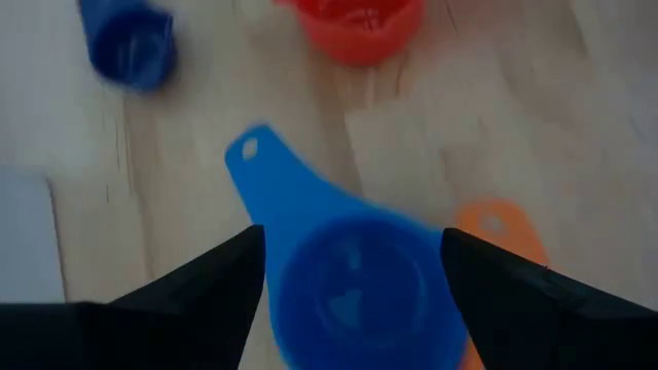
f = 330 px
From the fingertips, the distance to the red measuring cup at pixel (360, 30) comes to 101 millimetres.
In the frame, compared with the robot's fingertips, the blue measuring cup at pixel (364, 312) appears lower.
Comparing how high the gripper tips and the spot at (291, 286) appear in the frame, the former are higher.
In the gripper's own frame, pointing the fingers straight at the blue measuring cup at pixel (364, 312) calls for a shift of 6 millimetres right and 61 millimetres down.
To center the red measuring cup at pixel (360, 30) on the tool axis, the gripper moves 3 millimetres right and 72 millimetres up.
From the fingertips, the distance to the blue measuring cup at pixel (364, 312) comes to 73 millimetres.
